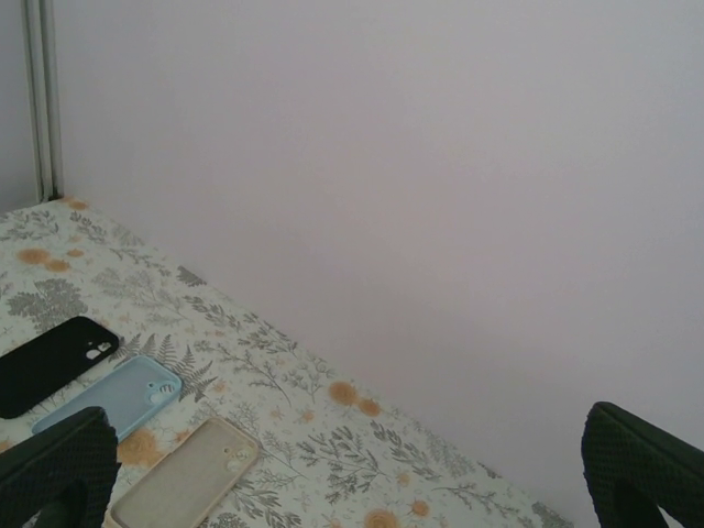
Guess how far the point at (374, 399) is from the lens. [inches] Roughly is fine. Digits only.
26
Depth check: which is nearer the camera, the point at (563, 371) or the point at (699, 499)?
point at (699, 499)
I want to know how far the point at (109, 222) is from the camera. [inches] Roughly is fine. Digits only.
32
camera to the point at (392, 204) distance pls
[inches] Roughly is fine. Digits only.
21
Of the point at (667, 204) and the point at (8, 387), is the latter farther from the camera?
yes
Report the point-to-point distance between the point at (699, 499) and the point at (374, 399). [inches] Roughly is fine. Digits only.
24
